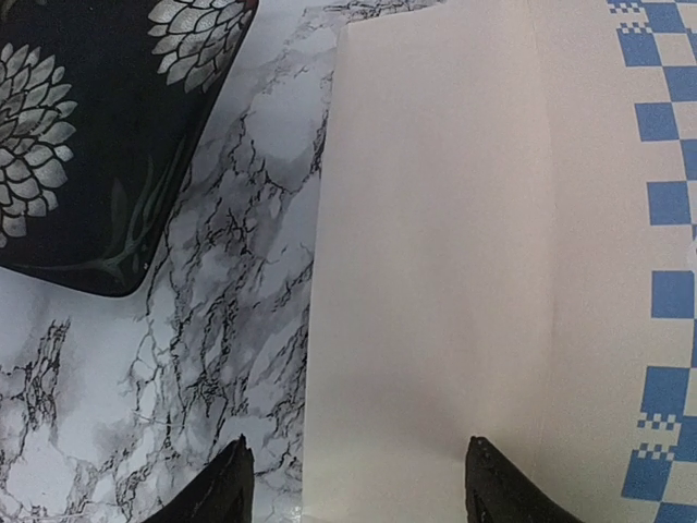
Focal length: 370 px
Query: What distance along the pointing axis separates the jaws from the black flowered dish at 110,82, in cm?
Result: Roughly 12.0 centimeters ahead of the tips.
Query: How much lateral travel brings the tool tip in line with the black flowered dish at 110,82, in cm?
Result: Roughly 13.7 centimeters left.
